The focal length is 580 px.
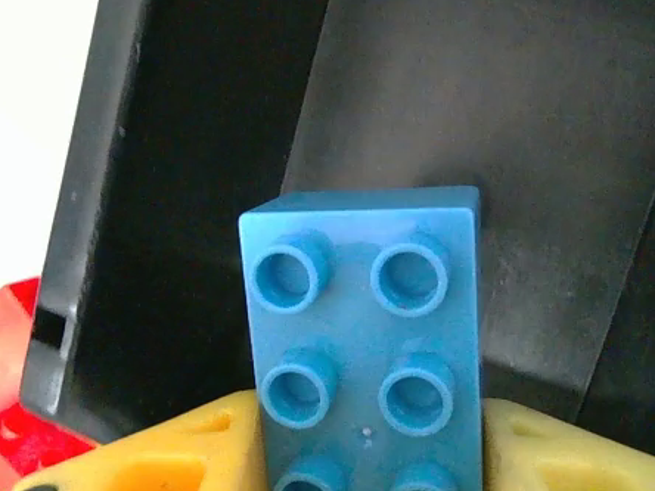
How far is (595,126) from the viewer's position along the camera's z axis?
0.14m

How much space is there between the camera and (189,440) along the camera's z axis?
7.8 centimetres

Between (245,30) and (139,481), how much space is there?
90 millimetres

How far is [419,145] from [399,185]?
0.01 m

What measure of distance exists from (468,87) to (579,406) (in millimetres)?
90

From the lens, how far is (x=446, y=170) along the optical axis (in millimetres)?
156

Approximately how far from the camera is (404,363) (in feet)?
0.24

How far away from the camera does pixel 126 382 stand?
12.3 cm

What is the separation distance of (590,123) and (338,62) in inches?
2.73

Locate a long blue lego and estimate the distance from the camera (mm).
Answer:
(363, 367), 77 mm

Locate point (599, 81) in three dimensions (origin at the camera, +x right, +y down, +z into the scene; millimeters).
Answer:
(69, -42, 141)

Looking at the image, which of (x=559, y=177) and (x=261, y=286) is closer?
(x=261, y=286)

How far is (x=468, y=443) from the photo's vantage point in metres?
0.07

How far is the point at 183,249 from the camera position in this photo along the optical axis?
0.13 m

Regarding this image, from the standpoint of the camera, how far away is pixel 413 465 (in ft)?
0.25

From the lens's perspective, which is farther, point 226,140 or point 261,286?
point 226,140

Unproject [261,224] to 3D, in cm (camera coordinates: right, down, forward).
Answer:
(-0.8, -0.3, 7.7)

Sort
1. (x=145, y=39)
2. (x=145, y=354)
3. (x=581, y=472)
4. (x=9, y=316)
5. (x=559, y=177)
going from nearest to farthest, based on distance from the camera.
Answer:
(x=581, y=472), (x=145, y=39), (x=145, y=354), (x=559, y=177), (x=9, y=316)
